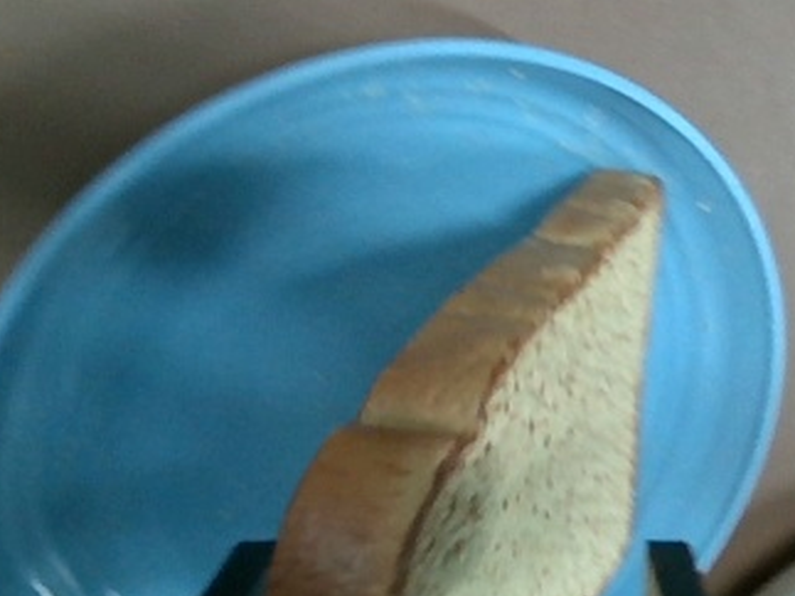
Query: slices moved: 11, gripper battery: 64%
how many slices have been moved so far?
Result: 11 slices
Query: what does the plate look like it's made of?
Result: probably plastic
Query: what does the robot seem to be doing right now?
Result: it seems to be picking up or putting down some food with its gripper.
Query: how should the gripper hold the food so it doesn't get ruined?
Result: grip it gently, since it looks soft and could squash or crumble.
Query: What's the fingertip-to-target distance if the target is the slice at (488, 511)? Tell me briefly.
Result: Distance from the fingertips to the slice at (488, 511): 3.7 cm.
